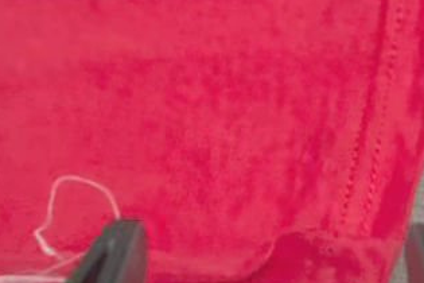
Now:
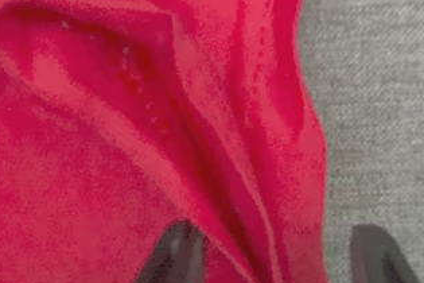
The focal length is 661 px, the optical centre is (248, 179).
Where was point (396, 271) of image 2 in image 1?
on the gripper
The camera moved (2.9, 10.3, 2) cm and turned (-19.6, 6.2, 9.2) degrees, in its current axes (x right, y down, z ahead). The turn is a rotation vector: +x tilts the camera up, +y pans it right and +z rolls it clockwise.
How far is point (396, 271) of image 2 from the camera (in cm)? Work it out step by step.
Same point in image 1: it moves with the camera, so can't triangulate
Depth by eye: about 9.7 cm
